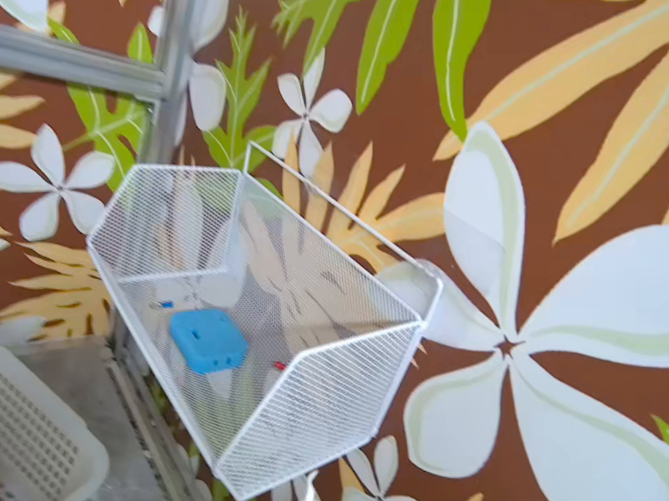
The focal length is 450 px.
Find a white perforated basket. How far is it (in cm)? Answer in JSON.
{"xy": [199, 240], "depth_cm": 48.0}
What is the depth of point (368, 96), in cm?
33.7
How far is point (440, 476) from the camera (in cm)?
31.8
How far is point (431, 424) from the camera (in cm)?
31.8
